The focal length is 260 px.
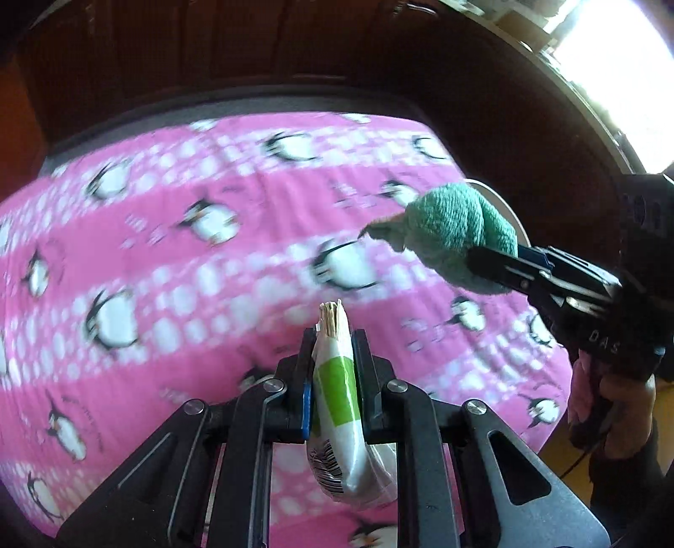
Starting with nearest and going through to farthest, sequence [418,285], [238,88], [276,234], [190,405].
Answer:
1. [190,405]
2. [276,234]
3. [418,285]
4. [238,88]

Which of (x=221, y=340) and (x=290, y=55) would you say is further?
(x=290, y=55)

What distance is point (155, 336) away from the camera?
0.466 ft

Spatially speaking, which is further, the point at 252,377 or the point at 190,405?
the point at 252,377

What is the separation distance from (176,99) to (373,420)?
1285 mm

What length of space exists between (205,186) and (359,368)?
186mm

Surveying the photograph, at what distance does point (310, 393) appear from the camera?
0.08 meters

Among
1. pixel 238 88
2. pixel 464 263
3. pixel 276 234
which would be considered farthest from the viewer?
pixel 238 88

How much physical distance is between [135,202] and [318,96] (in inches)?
50.05

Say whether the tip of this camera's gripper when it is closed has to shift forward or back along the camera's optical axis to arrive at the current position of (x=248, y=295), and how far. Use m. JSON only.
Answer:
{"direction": "forward", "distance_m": 0.042}

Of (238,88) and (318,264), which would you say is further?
(238,88)

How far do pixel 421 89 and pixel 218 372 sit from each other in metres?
1.63

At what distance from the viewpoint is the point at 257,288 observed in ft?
0.58

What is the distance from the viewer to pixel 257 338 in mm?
165

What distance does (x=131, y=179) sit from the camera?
0.17 meters

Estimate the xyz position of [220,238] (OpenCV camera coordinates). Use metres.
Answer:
(-0.084, -0.028, 0.179)

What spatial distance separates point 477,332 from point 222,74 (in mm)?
1230

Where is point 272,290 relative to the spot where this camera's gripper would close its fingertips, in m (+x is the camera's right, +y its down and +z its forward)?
(-0.043, -0.025, 0.048)

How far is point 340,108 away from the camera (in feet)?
3.65

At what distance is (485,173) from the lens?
1.03 metres

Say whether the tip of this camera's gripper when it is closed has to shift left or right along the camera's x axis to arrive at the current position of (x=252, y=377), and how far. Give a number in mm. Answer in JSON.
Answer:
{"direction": "left", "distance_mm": 53}

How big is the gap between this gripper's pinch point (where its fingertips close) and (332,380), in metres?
0.05

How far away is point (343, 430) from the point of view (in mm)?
71

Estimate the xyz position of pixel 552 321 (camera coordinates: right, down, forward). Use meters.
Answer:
(0.104, 0.021, 0.090)

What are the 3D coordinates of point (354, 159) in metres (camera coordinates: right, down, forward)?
(0.021, -0.119, 0.247)

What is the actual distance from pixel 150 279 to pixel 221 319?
0.205ft

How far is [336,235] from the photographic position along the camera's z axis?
0.21 metres
